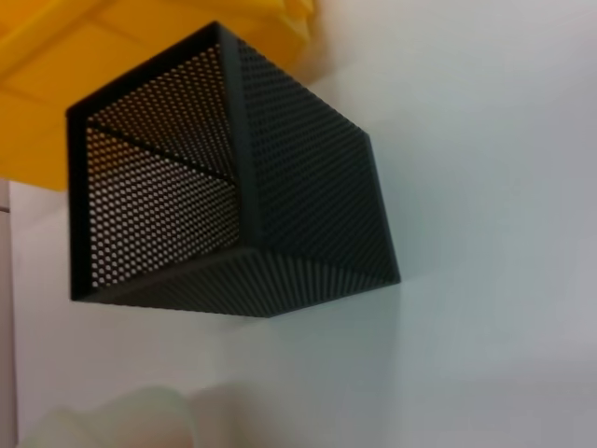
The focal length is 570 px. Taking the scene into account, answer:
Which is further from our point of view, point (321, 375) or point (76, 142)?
point (321, 375)

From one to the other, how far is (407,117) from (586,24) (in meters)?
0.08

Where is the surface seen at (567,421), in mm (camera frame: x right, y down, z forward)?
(95, 68, 199)

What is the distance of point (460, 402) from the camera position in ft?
0.72

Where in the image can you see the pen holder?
(234, 215)

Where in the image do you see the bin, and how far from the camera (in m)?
(37, 104), 0.270 m

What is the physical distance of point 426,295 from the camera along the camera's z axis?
23.4cm

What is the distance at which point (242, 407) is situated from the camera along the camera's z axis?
0.894ft

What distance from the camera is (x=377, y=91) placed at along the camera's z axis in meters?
0.27

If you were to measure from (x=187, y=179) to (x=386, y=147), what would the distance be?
0.09 metres

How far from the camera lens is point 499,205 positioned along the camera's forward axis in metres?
0.23

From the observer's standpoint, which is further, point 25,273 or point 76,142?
point 25,273

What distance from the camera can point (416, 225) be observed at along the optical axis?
0.24 meters

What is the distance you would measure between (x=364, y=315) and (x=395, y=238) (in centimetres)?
3.6

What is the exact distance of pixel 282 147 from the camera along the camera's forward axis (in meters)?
0.18

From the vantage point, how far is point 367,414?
23.8cm

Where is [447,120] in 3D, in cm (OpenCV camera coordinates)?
(6.6, -4.5, 24.4)

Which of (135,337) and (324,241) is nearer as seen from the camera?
(324,241)

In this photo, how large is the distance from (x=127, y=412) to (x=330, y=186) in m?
0.14
